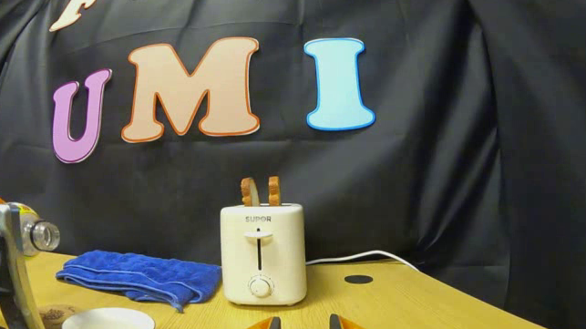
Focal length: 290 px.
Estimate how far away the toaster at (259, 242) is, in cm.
44.5
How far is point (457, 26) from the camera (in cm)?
69.4
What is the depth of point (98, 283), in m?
0.41
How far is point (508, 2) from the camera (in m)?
0.55
